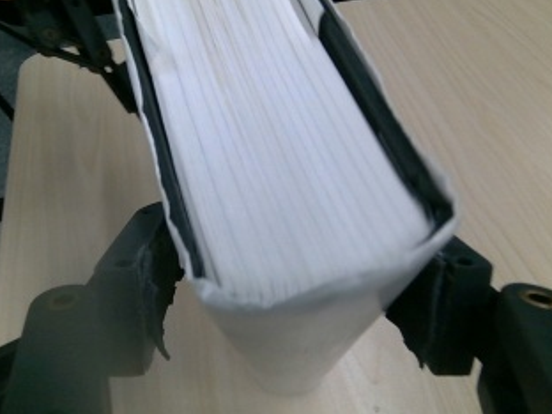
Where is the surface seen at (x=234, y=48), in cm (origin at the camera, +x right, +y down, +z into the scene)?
(-1.3, -5.0, 11.9)

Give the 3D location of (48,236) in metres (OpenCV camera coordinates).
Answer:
(-0.172, 0.022, 0.276)

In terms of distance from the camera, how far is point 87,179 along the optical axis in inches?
11.91

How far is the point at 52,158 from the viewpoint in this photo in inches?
12.26

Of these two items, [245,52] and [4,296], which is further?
[4,296]

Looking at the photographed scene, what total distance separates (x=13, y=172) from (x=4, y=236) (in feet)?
0.20

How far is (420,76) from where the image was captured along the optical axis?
1.225ft

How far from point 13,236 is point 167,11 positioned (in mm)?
240

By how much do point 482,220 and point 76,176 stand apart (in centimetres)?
31.9

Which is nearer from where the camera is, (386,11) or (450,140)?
(450,140)

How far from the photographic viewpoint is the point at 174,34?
118mm

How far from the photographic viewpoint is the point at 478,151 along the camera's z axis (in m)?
0.33

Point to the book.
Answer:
[264,153]

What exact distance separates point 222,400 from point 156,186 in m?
0.17

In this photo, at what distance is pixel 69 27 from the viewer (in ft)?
0.55

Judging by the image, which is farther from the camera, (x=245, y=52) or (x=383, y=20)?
(x=383, y=20)

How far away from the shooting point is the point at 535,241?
11.61 inches

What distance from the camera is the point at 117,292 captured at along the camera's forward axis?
0.236 feet
